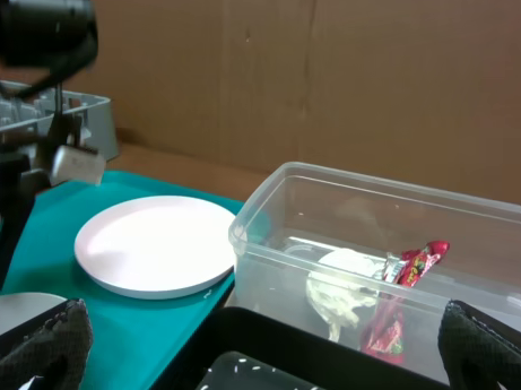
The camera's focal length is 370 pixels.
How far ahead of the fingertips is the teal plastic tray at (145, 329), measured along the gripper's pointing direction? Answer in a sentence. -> The approach depth from the fingertips to the teal plastic tray at (145, 329) is about 17 cm.
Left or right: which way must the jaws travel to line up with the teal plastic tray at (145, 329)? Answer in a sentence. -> From the hand's current position, the teal plastic tray at (145, 329) is to the left.
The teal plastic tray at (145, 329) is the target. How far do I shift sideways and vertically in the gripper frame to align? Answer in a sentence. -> In the gripper frame, pointing the fingers straight at the teal plastic tray at (145, 329) calls for a shift of 10 cm to the left and 18 cm down.
